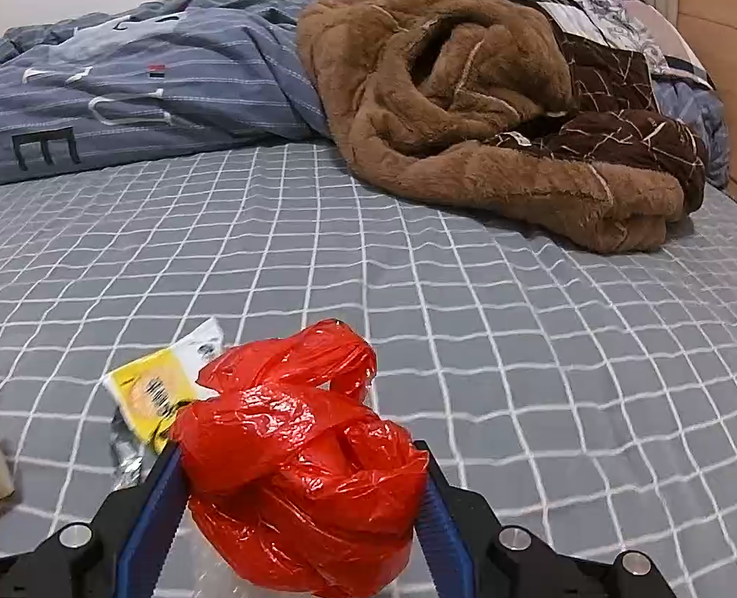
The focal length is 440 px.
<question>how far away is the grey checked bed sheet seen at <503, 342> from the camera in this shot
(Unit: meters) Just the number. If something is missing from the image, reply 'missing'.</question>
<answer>0.340</answer>
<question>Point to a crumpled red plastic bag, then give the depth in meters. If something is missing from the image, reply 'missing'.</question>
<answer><303, 471>, 0.092 m</answer>
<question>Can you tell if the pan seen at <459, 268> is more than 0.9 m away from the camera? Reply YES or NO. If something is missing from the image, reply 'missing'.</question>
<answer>missing</answer>
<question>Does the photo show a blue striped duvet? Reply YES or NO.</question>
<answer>YES.</answer>
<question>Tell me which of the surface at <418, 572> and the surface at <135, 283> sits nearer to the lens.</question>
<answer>surface at <418, 572></answer>
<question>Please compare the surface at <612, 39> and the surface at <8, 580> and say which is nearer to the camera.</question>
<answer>surface at <8, 580></answer>
